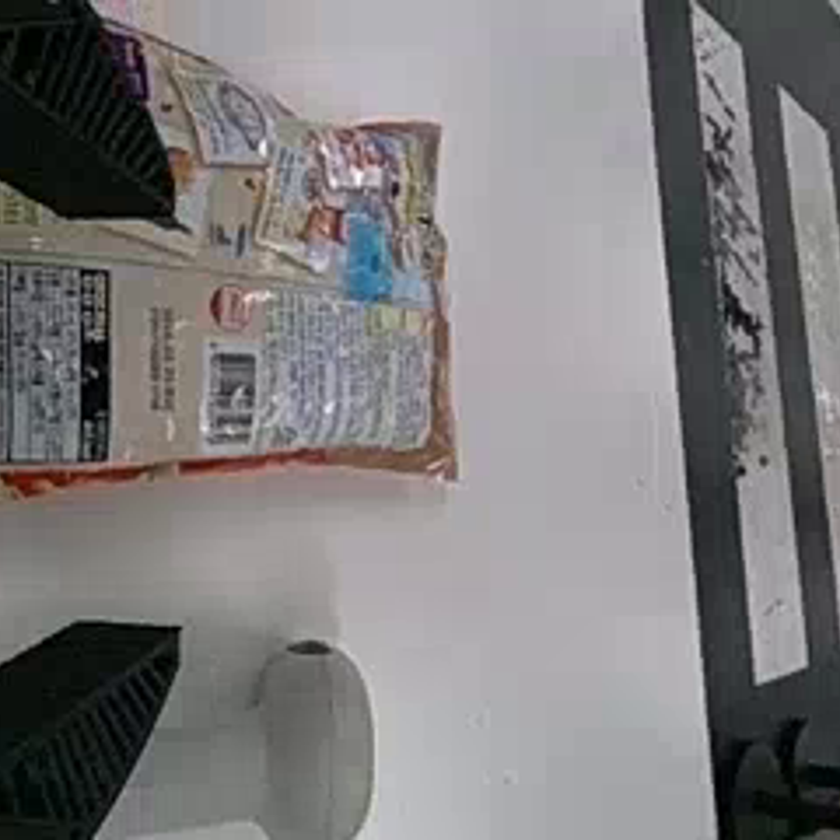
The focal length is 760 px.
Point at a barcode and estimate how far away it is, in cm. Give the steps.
Location: (232, 365)
Edges: (228, 450), (234, 353)
Apparent span = sqrt((234 - 228)^2 + (450 - 353)^2) = 97 px
Real span: about 3.4 cm
Distance from the camera = focal length * real span / apparent span = 760 * 3.4 / 97 = 26.6 cm
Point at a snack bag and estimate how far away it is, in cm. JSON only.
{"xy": [110, 351], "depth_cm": 23.3}
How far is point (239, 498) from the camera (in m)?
0.306
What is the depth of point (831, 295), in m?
3.180
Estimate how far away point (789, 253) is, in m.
2.908
